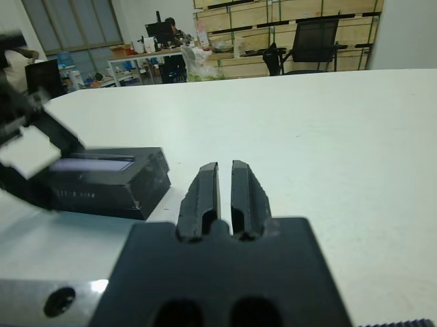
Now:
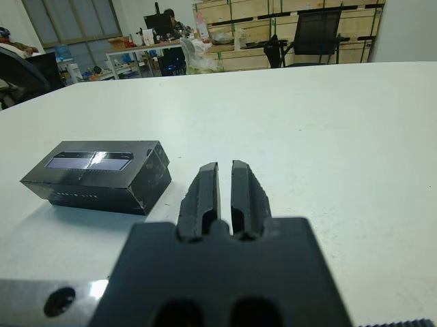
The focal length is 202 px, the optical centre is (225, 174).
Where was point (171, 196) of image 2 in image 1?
[170, 201]
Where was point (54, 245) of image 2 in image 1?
[54, 249]
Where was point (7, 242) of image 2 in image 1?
[7, 245]
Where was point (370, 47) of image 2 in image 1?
[367, 54]
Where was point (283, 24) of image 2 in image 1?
[282, 33]
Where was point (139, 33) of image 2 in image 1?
[140, 40]
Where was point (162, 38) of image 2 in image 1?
[163, 46]
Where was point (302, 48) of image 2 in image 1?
[300, 56]
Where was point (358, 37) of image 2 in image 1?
[355, 45]
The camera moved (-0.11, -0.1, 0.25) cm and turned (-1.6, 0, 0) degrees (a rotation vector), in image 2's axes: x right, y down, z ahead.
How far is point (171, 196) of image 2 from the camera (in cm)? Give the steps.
In image 1: (170, 201)
Lens distortion: small
Without the rotation = (170, 201) rotated by (1.6, 0, 0) degrees = (170, 195)
Disparity in x = 170 - 171 = -1 px, too small to triangulate
Depth ≈ 18.3 cm
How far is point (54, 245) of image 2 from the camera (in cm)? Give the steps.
In image 1: (54, 249)
Lens distortion: small
Without the rotation = (54, 249) rotated by (1.6, 0, 0) degrees = (56, 243)
Disparity in x = 56 - 54 = 2 px, too small to triangulate
Depth ≈ 14.8 cm
